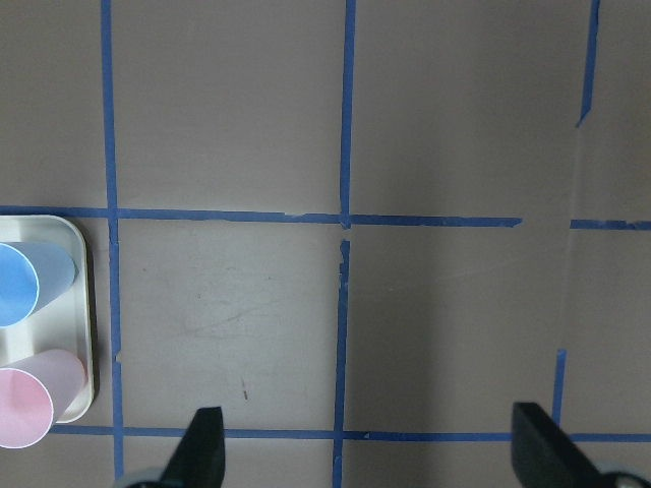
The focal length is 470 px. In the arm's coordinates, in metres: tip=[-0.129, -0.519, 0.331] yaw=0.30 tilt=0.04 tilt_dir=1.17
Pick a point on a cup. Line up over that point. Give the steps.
Cup: pixel (37, 269)
Spot straight below the gripper: (334, 273)
Error right in the image ~ -0.261 m
Error up in the image ~ 0.021 m
Image right, in the arm's axes = (cos(yaw), sin(yaw)) = (cos(0.30), sin(0.30)) = (0.955, 0.296)
Image up, in the arm's axes = (-sin(yaw), cos(yaw)) = (-0.296, 0.955)
Move = error right * image right + error up * image up = -0.261 * (0.955, 0.296) + 0.021 * (-0.296, 0.955) = (-0.255, -0.057) m
New position = tip + move = (-0.129, -0.519) + (-0.255, -0.057) = (-0.384, -0.576) m
Distance to move = sqrt((-0.255)**2 + (-0.057)**2) = 0.261 m
Already lined up (within 0.02 m)? 0.261 >= 0.02, so no
